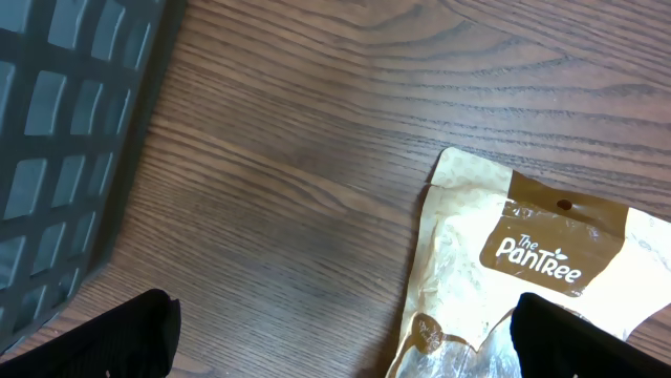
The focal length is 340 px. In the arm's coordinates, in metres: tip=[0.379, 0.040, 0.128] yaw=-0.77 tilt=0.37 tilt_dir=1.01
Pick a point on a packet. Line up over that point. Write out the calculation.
Packet: pixel (518, 236)
Where the gripper would land: (351, 221)
Gap right in the image ≈ 0.100 m
Gap up in the image ≈ -0.002 m
Image right, in the arm's axes = (cos(yaw), sin(yaw)) = (cos(-0.77), sin(-0.77)) = (0.718, -0.696)
Image up, in the arm's axes = (-sin(yaw), cos(yaw)) = (0.696, 0.718)
Move = gap right · image right + gap up · image up = 0.100 · (0.718, -0.696) + (-0.002) · (0.696, 0.718) = (0.070, -0.071) m
New position = tip + move = (0.379, 0.040) + (0.070, -0.071) = (0.449, -0.031) m
Distance to move = √(0.070² + (-0.071)²) = 0.100 m
Lined up to begin with (within 0.02 m)? 0.100 ≥ 0.02, so no
